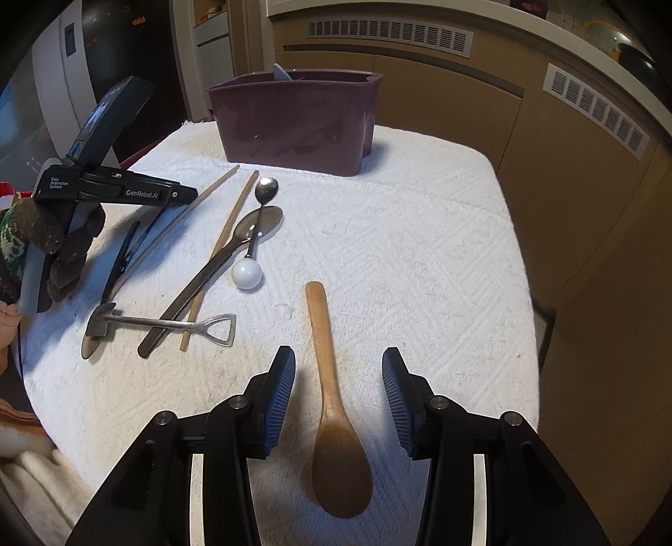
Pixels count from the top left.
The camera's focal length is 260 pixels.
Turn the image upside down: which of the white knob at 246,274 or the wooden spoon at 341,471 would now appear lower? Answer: the white knob
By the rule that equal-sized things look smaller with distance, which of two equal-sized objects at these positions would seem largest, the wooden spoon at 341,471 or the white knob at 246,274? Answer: the wooden spoon
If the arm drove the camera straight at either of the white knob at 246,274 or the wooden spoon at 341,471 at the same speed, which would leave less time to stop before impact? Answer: the wooden spoon
